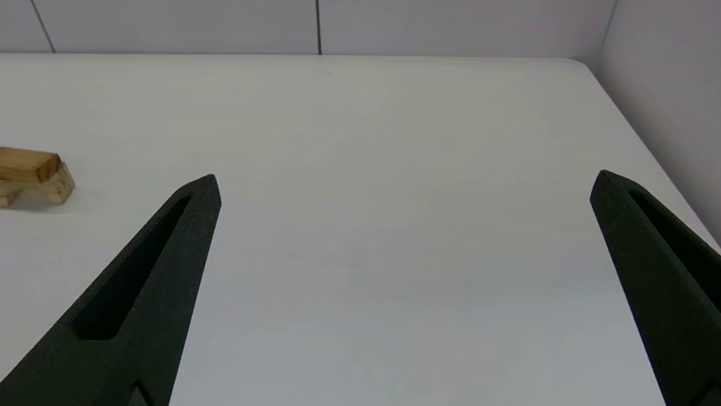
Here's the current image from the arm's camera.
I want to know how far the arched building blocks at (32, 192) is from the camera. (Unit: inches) The camera is 17.8 in from the arched building blocks at (32, 192).
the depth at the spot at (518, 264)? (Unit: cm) It's 37.8 cm away.
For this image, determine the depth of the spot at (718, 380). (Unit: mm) 78 mm.
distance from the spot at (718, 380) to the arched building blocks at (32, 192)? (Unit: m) They're about 0.524 m apart.
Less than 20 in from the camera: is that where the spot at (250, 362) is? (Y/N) Y
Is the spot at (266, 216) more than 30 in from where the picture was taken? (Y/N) N
